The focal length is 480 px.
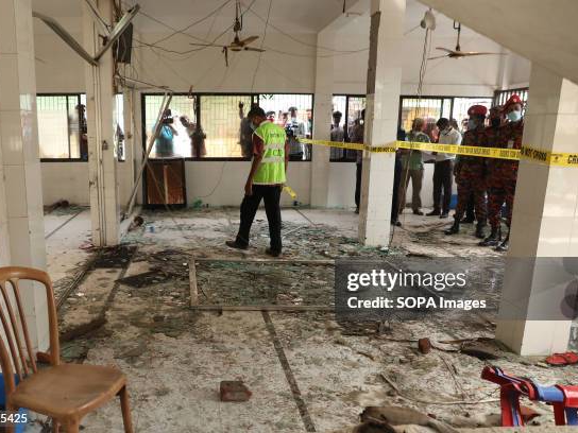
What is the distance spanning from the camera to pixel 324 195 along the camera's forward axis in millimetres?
9170

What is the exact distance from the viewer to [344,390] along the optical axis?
9.16ft

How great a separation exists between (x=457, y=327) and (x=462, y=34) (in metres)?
6.81

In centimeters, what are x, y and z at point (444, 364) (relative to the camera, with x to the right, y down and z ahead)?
(102, 97, 315)

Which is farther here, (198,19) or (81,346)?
(198,19)

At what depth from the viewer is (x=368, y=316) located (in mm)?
3947

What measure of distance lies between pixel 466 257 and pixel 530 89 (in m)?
3.07

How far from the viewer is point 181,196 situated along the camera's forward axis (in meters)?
8.69

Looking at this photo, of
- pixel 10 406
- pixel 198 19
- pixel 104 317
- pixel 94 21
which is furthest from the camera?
pixel 198 19

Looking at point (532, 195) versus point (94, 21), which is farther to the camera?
point (94, 21)

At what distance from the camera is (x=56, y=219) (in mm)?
7400

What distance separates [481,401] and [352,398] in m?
0.72

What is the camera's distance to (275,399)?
2667 millimetres

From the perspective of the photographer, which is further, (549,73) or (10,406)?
(549,73)

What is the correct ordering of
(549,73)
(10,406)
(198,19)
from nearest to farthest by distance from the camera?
(10,406)
(549,73)
(198,19)

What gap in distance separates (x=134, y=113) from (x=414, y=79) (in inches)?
206

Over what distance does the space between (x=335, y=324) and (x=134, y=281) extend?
2.02m

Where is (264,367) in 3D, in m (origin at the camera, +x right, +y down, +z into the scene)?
(-0.16, 0.96, 3.01)

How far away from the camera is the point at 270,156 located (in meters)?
5.27

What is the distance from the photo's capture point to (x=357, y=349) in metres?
3.31

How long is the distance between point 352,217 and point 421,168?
4.89 feet

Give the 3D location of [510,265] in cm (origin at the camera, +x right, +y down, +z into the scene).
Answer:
(156, 35, 341)

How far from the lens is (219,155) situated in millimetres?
8898
